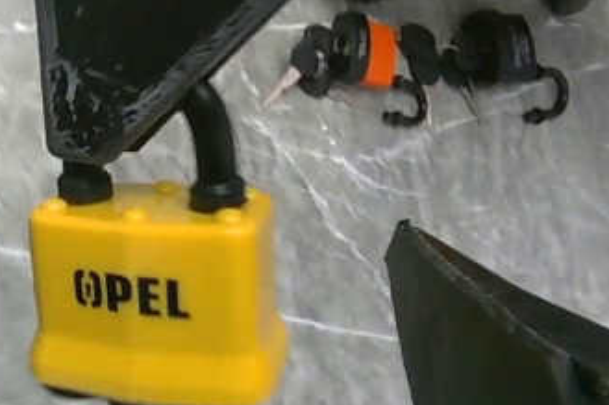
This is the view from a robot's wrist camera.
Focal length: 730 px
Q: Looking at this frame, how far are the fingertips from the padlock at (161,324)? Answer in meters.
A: approximately 0.023 metres
